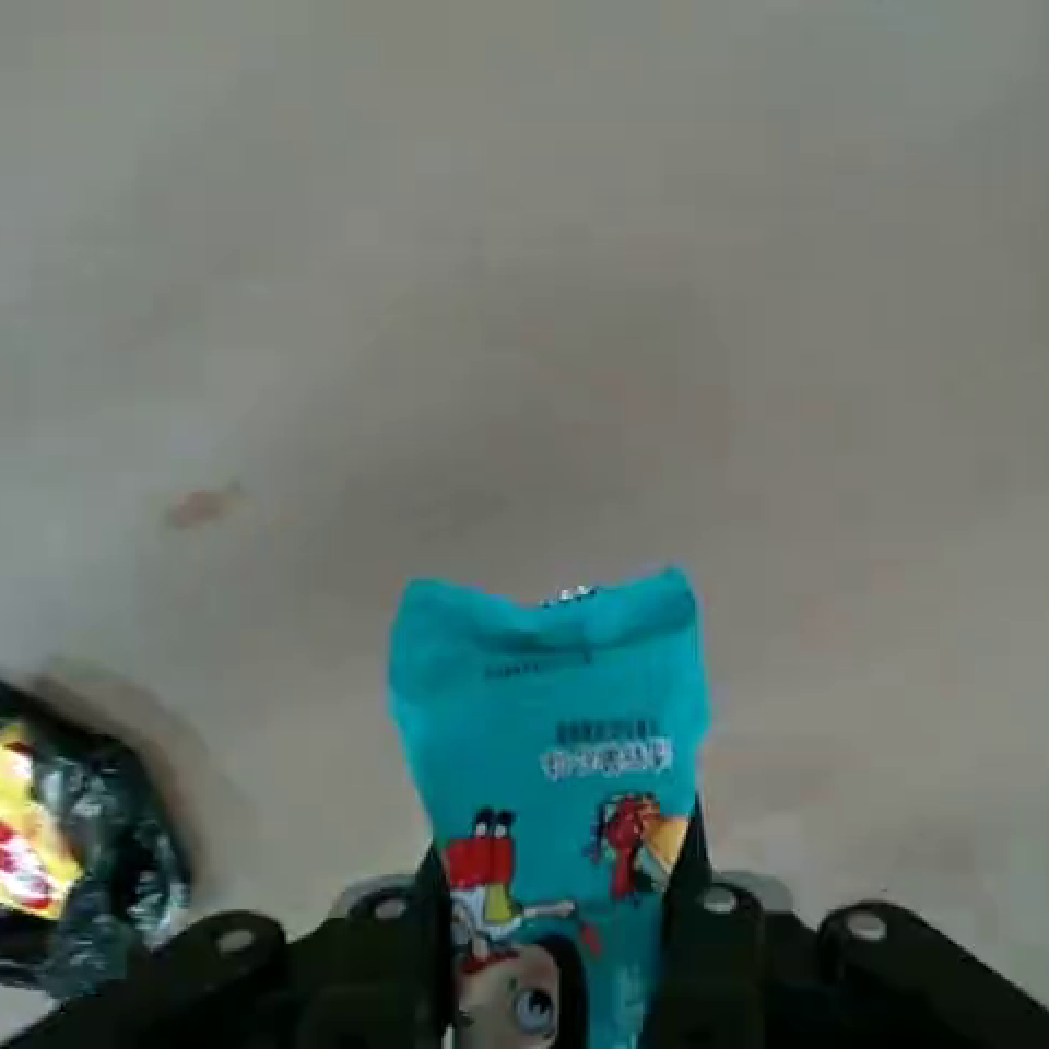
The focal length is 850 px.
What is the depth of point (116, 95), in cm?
43.0
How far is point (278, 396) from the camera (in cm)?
49.9
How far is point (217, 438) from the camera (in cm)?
51.7
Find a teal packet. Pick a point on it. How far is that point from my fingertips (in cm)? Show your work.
Where the fingertips would meet: pixel (581, 824), depth ~ 15.6 cm
Teal packet: pixel (554, 720), depth ~ 12.5 cm
Forward = object depth - fingertip depth = 12.5 - 15.6 = -3.1 cm
Right of the fingertips ~ -0.2 cm
Down from the fingertips ~ -2.6 cm
Straight-line distance = sqrt(forward**2 + right**2 + down**2) = sqrt((-3.1)**2 + (-0.2)**2 + (-2.6)**2) = 4.1 cm
